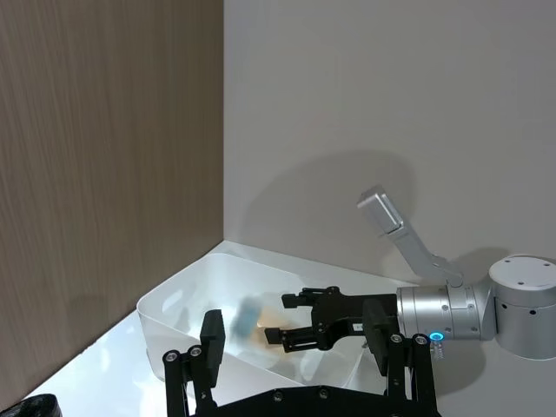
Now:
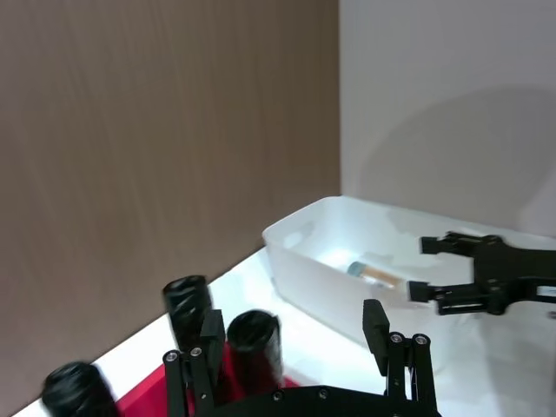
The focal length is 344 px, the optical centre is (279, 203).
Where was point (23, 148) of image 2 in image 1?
out of view
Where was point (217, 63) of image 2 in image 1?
[82, 108]
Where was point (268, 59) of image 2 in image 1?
[146, 104]
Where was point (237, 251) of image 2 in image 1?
[104, 318]
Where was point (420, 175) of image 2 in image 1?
[299, 222]
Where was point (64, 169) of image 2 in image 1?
out of view
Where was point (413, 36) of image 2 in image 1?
[293, 95]
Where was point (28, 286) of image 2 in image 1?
out of view
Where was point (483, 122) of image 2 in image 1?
[352, 178]
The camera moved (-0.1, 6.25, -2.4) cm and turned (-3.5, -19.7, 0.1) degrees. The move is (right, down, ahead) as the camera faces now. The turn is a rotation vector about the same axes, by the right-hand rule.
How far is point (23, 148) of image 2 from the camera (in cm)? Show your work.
Match in image 1: out of view, so can't triangulate
Estimated depth: about 36.7 cm
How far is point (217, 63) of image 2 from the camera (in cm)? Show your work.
Match in image 1: (82, 108)
Lens distortion: small
Without the rotation = (82, 108) rotated by (3.5, 19.7, -0.1) degrees = (216, 98)
Disparity in y = 98 - 63 = 35 px
Pixels from centre = 98 - 203 = -105 px
Depth = (focal length * move down - pixels from centre * move ahead) / disparity = (344 * 6.25 - (-105) * (-2.4)) / 35 = (2150 - 252) / 35 = 1898 / 35 = 54.2 cm
